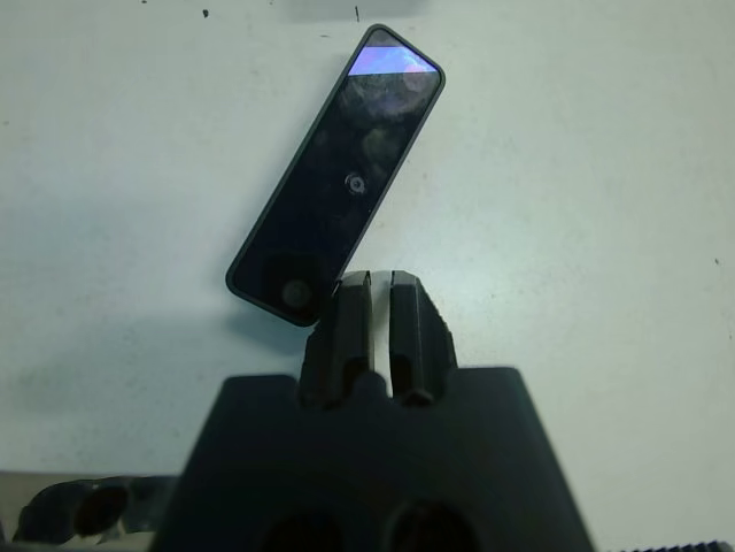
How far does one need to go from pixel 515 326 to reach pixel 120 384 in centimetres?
13.5

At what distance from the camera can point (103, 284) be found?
0.10 metres

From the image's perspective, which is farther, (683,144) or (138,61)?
(683,144)

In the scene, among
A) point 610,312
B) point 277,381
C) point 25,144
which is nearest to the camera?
point 277,381

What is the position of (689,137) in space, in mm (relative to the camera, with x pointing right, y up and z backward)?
(140, 71, -150)

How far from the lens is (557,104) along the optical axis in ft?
0.44

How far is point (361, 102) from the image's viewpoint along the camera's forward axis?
10.6cm

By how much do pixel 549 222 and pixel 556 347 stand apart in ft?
0.16

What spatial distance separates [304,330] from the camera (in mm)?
114

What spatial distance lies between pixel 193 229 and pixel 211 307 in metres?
0.03

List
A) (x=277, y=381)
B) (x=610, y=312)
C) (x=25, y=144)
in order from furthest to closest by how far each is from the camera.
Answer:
(x=610, y=312) → (x=25, y=144) → (x=277, y=381)

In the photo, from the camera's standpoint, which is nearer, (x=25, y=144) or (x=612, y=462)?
(x=25, y=144)

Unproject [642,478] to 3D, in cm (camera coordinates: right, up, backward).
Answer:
(11.7, -8.2, -15.0)

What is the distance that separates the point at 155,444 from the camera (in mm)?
104

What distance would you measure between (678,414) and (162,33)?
0.812 feet

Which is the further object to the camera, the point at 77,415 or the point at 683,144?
the point at 683,144

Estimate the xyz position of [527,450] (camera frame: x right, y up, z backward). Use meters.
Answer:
(0.022, -0.023, -0.050)

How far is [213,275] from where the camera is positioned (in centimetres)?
10.6

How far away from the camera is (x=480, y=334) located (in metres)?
0.13

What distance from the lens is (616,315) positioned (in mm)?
143

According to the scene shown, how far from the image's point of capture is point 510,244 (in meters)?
0.13

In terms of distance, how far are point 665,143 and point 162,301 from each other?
0.682 feet

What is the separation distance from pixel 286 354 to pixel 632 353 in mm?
143
